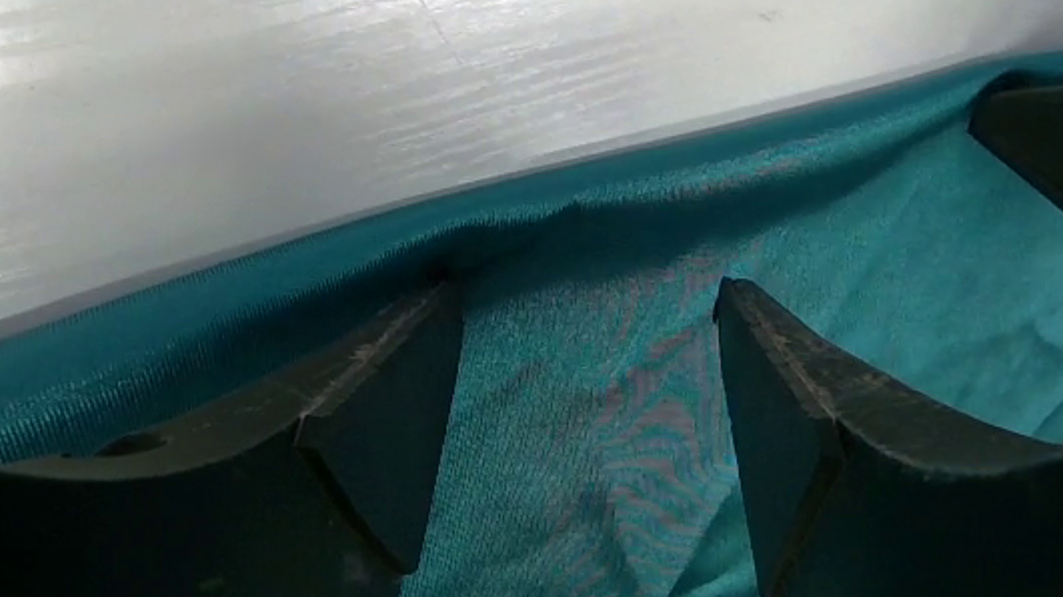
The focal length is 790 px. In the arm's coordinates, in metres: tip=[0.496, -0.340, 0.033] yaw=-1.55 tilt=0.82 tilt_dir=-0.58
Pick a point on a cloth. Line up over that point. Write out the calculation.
Cloth: pixel (585, 549)
Spot straight below the gripper: (552, 271)
Offset right in the image: about 0.009 m
Offset up in the image: about -0.075 m
Image right, in the arm's axes = (cos(yaw), sin(yaw)) = (cos(-1.55), sin(-1.55)) = (0.021, -1.000)
Image up, in the arm's axes = (-sin(yaw), cos(yaw)) = (1.000, 0.021)
Move = offset right * image right + offset up * image up = 0.009 * (0.021, -1.000) + (-0.075) * (1.000, 0.021) = (-0.075, -0.011) m
New position = tip + move = (0.496, -0.340) + (-0.075, -0.011) = (0.421, -0.351) m
Length of the move = sqrt((-0.075)^2 + (-0.011)^2) = 0.076 m
Lined up to begin with (within 0.02 m)? 0.076 >= 0.02, so no
